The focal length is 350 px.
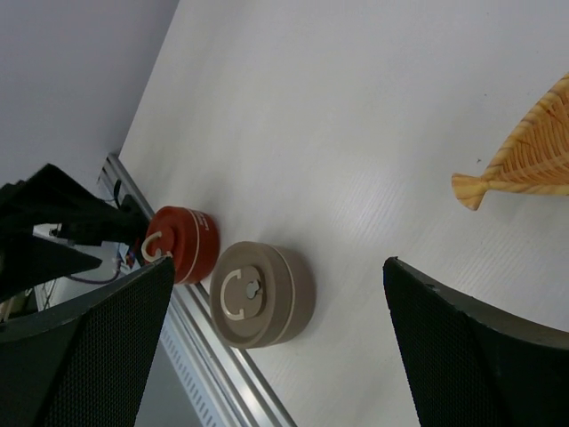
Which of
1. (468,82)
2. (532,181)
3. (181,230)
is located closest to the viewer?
(532,181)

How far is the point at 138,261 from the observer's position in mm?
678

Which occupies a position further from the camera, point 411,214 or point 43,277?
point 43,277

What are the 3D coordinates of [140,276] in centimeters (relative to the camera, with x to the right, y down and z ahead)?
(-4.8, 2.0, 11.6)

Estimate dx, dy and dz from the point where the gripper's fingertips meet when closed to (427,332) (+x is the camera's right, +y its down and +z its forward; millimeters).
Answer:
(47, 15, -44)

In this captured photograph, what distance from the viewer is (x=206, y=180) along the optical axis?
0.573 meters

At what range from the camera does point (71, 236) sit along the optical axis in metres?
0.587

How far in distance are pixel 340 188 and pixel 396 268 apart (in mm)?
261

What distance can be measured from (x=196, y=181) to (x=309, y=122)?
9.72 inches

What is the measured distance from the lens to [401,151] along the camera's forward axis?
346 mm

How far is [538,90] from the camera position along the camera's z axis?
0.898 feet

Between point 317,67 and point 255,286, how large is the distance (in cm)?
28.2

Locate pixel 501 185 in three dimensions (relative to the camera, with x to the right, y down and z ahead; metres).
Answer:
(0.150, -0.021, 0.239)

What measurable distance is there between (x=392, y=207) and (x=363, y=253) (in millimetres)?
56

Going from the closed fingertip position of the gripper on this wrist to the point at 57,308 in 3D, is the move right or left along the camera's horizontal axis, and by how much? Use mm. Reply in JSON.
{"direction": "left", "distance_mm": 56}

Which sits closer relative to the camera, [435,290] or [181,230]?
[435,290]

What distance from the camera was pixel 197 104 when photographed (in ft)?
2.067

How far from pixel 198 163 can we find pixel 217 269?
247mm

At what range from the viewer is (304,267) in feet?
1.294

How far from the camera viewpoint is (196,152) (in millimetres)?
608

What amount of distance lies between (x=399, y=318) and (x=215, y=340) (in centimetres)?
41.8

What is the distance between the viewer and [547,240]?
0.255m

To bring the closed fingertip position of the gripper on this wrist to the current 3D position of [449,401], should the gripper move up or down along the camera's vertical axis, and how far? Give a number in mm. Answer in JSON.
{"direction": "down", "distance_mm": 29}

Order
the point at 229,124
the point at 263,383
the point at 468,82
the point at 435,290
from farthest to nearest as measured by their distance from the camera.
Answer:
1. the point at 229,124
2. the point at 263,383
3. the point at 468,82
4. the point at 435,290

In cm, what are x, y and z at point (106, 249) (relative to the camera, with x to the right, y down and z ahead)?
(-41.7, 7.7, 81.0)

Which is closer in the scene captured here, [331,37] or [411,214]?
[411,214]

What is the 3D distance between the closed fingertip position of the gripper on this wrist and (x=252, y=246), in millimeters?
238
